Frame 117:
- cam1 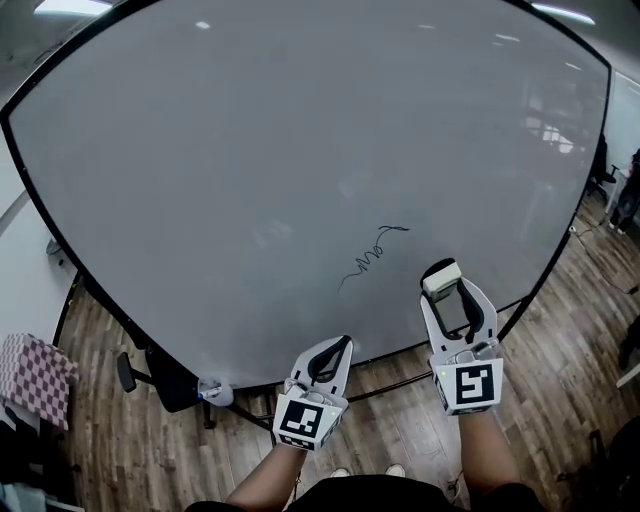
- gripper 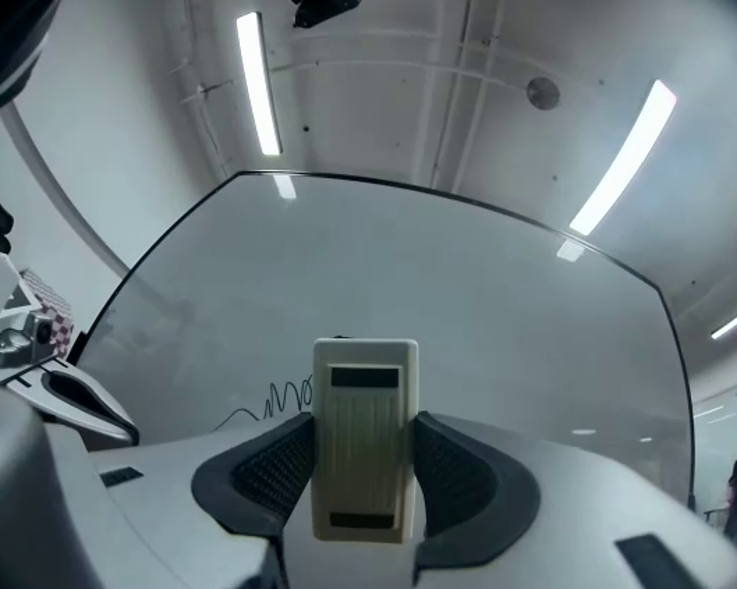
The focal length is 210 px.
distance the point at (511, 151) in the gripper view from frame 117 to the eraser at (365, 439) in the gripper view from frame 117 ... 103.0 in.
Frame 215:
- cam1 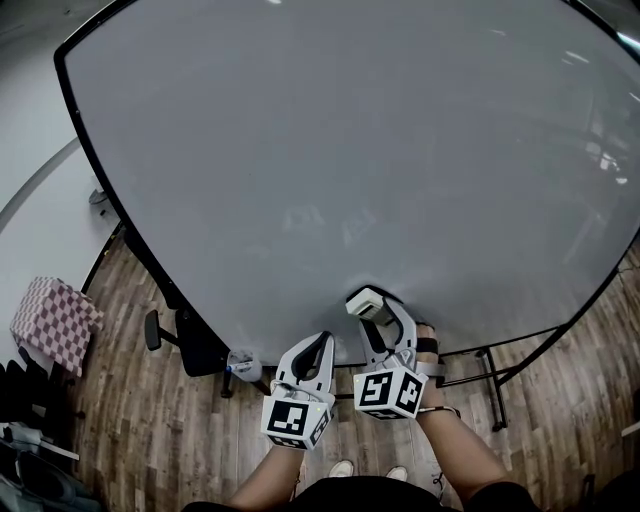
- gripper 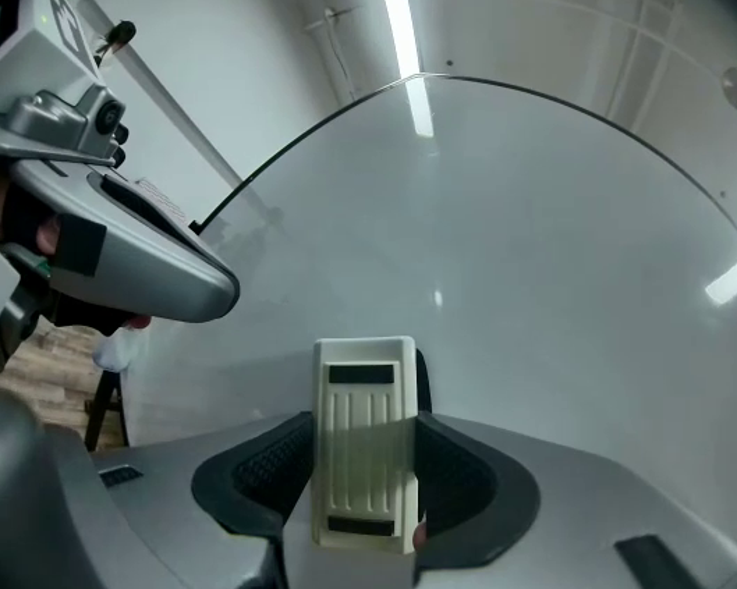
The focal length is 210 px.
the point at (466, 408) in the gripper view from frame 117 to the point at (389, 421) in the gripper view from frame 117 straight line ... 5.8 in.
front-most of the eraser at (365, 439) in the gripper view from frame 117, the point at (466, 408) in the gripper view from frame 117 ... The eraser at (365, 439) in the gripper view from frame 117.
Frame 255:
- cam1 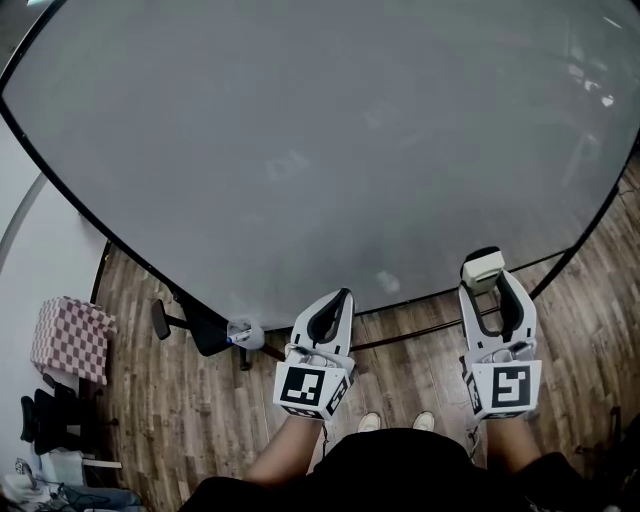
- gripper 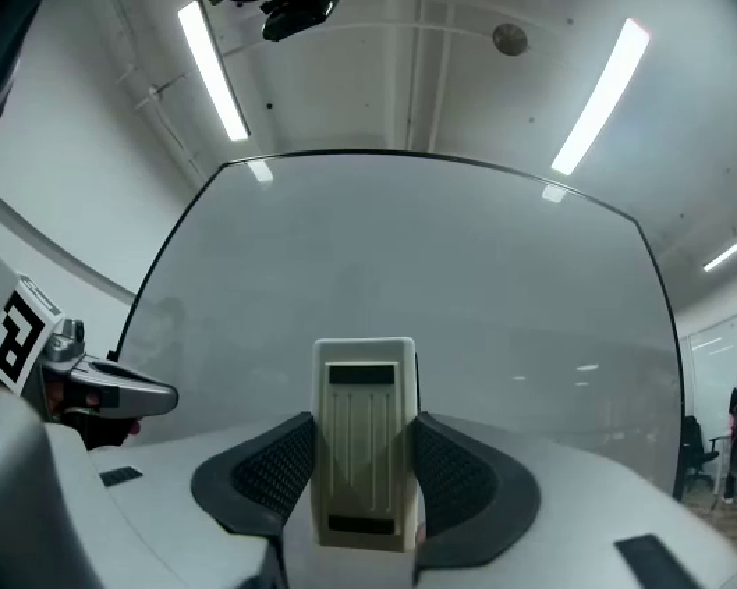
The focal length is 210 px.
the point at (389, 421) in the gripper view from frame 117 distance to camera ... 3.5 in.
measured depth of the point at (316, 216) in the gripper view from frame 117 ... 14.6 in.
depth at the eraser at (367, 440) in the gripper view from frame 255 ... 3.7 in.
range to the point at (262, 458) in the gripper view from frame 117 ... 2.0 in.
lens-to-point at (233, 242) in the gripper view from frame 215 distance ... 9.5 in.
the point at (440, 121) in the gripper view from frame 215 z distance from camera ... 9.3 in.
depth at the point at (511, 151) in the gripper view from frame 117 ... 65.1 in.
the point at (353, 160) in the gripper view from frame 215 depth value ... 9.4 in.
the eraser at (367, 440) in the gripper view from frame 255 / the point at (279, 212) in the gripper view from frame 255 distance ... 16.2 in.
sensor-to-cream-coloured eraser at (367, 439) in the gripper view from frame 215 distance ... 3.4 in.
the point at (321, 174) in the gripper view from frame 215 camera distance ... 9.6 in.
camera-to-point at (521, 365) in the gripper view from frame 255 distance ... 9.2 in.
